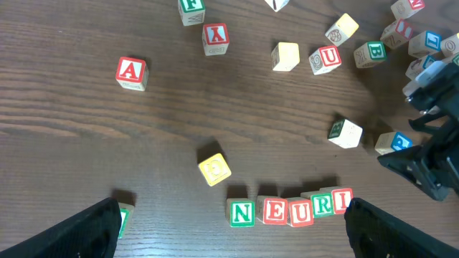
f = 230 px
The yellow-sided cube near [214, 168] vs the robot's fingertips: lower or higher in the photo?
Higher
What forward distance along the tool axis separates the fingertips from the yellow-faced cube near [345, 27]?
About 30.9 centimeters
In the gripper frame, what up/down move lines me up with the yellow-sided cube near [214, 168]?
9.2 centimeters down
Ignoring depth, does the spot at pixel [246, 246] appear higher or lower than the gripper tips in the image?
Lower
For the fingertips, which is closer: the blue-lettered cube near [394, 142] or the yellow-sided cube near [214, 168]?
The yellow-sided cube
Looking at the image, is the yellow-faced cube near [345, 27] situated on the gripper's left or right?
Right
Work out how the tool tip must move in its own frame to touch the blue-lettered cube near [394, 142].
23.5 centimeters right, 9.0 centimeters down and 21.9 centimeters forward
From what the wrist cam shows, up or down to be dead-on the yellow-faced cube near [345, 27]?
Up
